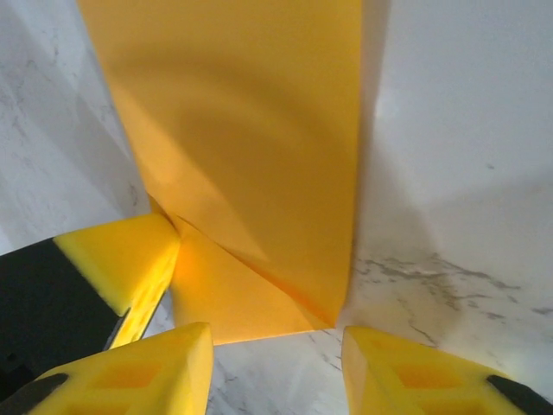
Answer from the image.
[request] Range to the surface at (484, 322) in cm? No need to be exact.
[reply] 7 cm
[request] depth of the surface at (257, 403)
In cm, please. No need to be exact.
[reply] 16 cm
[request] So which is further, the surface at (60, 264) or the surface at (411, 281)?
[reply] The surface at (60, 264)
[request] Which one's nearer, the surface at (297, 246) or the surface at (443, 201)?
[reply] The surface at (443, 201)
